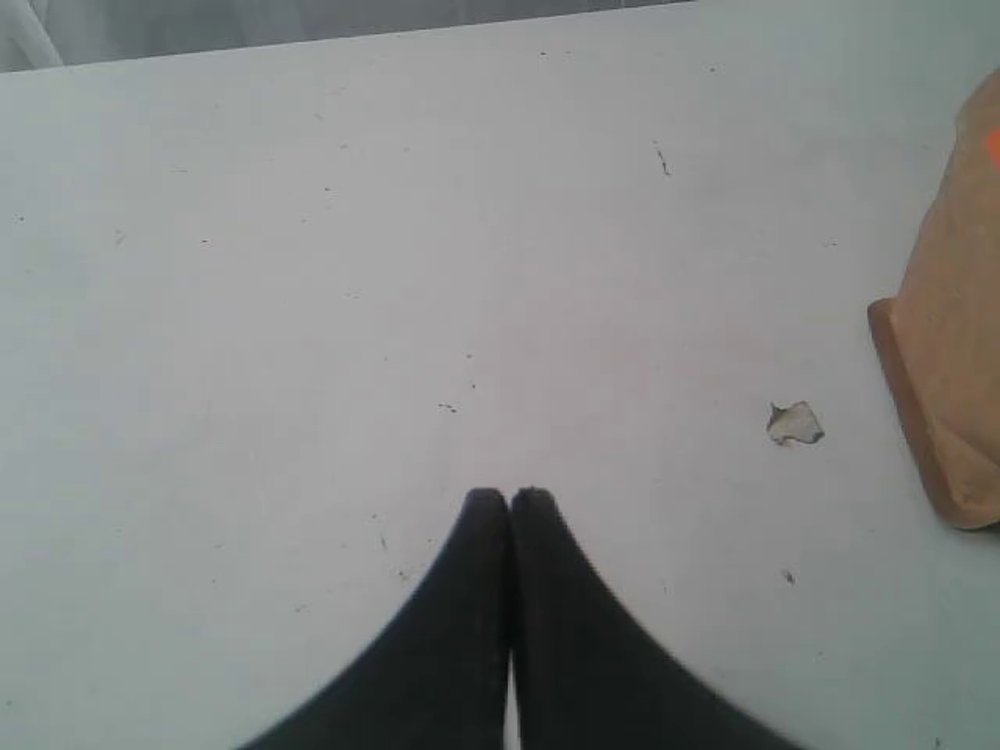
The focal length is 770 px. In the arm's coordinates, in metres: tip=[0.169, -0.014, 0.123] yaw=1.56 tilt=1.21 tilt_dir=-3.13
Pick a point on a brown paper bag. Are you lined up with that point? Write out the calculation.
Brown paper bag: at (935, 335)
Where the gripper would land, going straight down: below the image
Gap right in the image ≈ 0.149 m
Gap up in the image ≈ 0.140 m
Image right, in the arm's axes = (cos(yaw), sin(yaw)) = (cos(1.56), sin(1.56)) = (0.011, 1.000)
Image up, in the arm's axes = (-sin(yaw), cos(yaw)) = (-1.000, 0.011)
Move = gap right * image right + gap up * image up = 0.149 * (0.011, 1.000) + 0.140 * (-1.000, 0.011) = (-0.138, 0.151) m
Target = tip + move = (0.169, -0.014) + (-0.138, 0.151) = (0.031, 0.137) m
Distance to move = sqrt((-0.138)^2 + 0.151^2) = 0.205 m
Lined up (within 0.02 m)? 0.205 >= 0.02, so no
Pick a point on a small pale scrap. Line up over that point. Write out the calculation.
Small pale scrap: at (792, 422)
Where the gripper would land, going straight down: below the image
Gap right in the image ≈ 0.108 m
Gap up in the image ≈ 0.138 m
Image right, in the arm's axes = (cos(yaw), sin(yaw)) = (cos(1.56), sin(1.56)) = (0.011, 1.000)
Image up, in the arm's axes = (-sin(yaw), cos(yaw)) = (-1.000, 0.011)
Move = gap right * image right + gap up * image up = 0.108 * (0.011, 1.000) + 0.138 * (-1.000, 0.011) = (-0.137, 0.110) m
Target = tip + move = (0.169, -0.014) + (-0.137, 0.110) = (0.032, 0.096) m
Distance to move = sqrt((-0.137)^2 + 0.110^2) = 0.176 m
Lined up before moving (within 0.02 m)? 0.176 >= 0.02, so no
